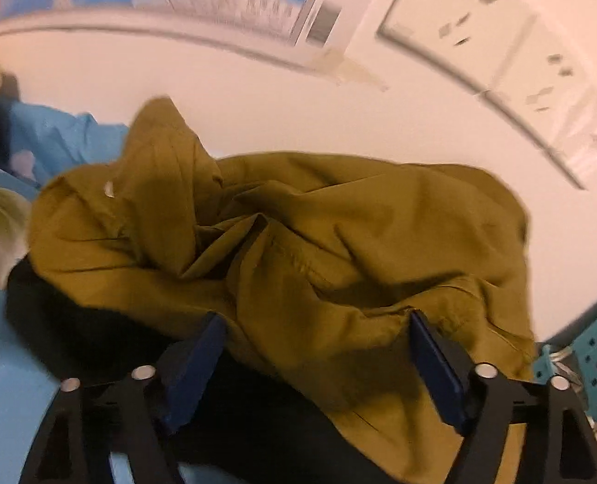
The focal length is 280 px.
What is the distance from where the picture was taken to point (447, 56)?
0.140 meters

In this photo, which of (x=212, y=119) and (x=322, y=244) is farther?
(x=212, y=119)

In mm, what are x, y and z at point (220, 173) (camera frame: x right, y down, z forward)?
(-43, -37, 148)

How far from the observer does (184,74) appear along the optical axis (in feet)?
0.581

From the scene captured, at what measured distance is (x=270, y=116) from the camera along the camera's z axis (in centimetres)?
19.8

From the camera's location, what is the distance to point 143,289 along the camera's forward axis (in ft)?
0.388

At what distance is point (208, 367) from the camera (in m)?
0.091

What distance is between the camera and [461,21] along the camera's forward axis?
4.66 inches

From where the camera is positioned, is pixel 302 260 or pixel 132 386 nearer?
pixel 132 386

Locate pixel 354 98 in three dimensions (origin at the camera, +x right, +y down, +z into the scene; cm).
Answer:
(3.8, -10.1, 17.9)

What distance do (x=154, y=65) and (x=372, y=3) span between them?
0.540 ft

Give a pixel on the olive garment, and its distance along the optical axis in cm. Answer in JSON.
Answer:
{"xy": [293, 256], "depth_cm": 12.5}

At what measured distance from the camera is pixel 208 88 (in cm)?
18.5

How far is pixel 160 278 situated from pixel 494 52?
0.804 ft

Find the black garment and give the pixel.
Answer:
(247,426)

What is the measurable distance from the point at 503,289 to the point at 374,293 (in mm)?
70

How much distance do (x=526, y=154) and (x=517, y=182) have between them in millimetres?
29

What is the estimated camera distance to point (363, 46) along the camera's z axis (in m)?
0.150

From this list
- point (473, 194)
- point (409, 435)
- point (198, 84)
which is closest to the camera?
point (409, 435)
